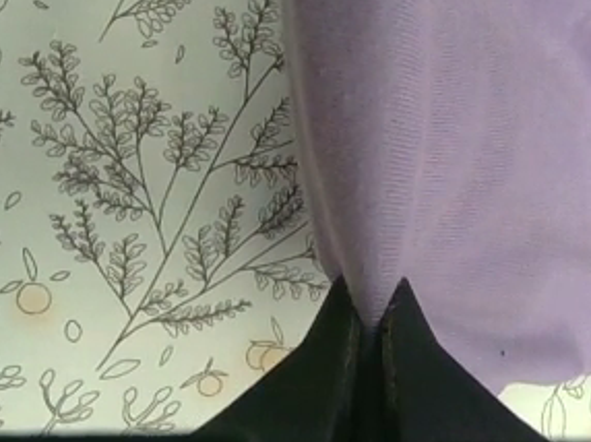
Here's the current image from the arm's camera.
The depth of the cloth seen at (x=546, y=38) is 8 inches.
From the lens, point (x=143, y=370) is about 9 inches away.
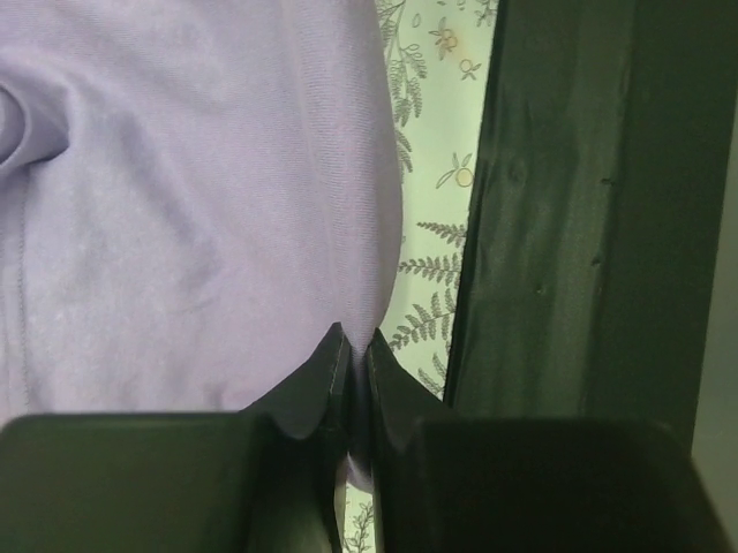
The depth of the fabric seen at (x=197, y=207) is 7 inches.
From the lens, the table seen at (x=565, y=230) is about 8 inches away.
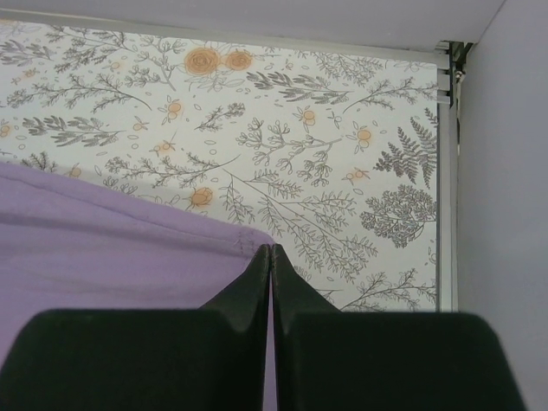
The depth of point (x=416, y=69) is 14 inches.
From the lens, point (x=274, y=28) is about 16 inches away.
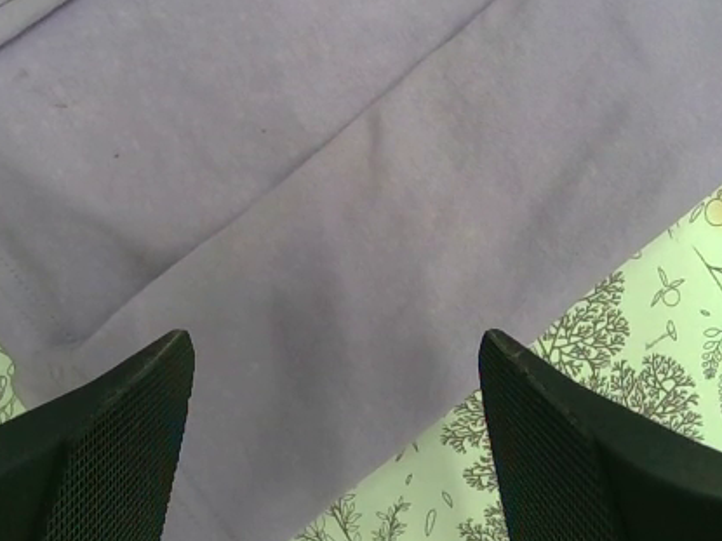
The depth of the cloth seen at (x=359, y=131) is 8 inches.
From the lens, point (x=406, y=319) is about 9 inches away.
